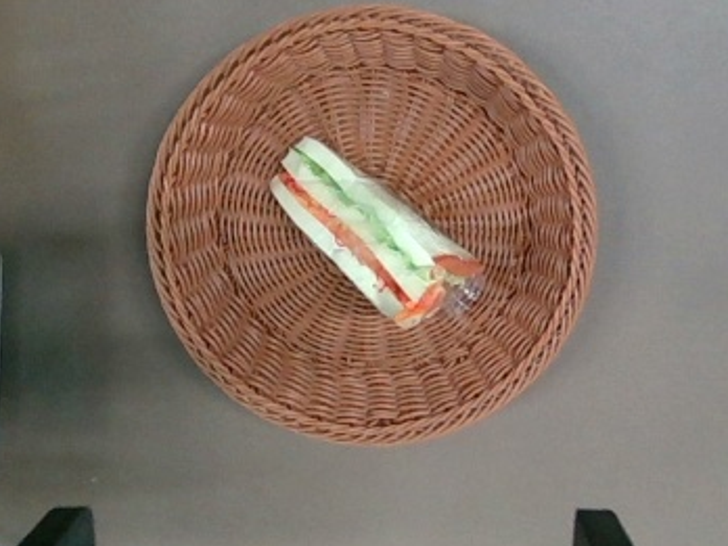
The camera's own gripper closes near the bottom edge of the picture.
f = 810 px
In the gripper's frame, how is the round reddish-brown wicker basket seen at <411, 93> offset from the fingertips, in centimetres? right: 2 cm, up: 10 cm, forward: 41 cm
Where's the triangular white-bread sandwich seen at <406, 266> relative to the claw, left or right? right
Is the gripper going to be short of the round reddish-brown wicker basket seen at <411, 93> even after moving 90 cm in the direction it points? no
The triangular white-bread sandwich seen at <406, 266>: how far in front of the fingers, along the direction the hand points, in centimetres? roughly 31 cm
